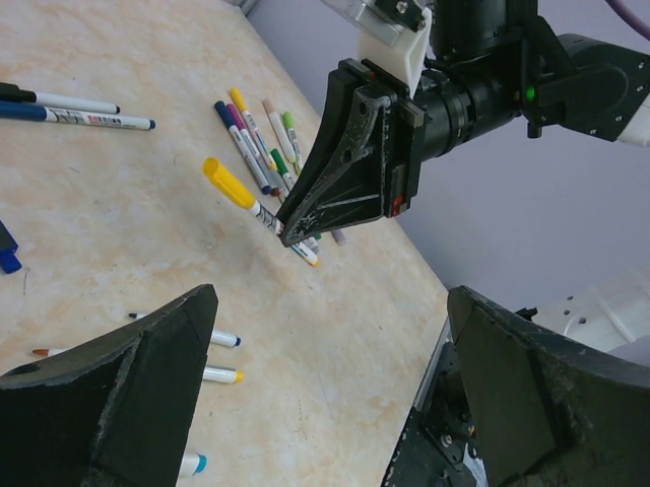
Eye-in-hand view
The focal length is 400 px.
the blue-capped marker at (x=219, y=106) offset from the fingertips along pointing direction ... 14.6 inches
measured fingertip distance to the yellow cap at (x=217, y=172) ... 4.6 inches
lateral move to align with the blue-capped marker at (x=219, y=106) ... left: 5.6 inches
